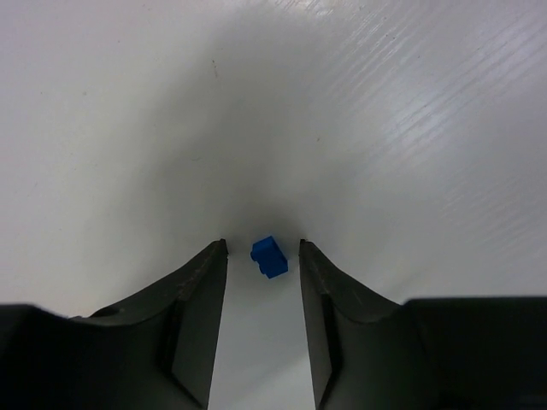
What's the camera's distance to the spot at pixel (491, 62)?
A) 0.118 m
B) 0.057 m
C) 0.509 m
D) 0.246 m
A
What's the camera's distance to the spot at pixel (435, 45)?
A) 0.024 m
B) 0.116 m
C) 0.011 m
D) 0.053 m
B
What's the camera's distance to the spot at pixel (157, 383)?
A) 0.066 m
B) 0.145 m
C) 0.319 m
A
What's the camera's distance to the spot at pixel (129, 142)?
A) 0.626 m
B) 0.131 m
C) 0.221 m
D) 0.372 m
B
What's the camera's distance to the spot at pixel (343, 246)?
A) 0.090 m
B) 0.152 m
B
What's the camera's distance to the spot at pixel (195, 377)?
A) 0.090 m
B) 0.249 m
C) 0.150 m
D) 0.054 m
A
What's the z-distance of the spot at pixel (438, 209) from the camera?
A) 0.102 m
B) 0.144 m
B
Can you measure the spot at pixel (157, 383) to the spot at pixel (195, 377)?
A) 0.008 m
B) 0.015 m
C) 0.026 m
C
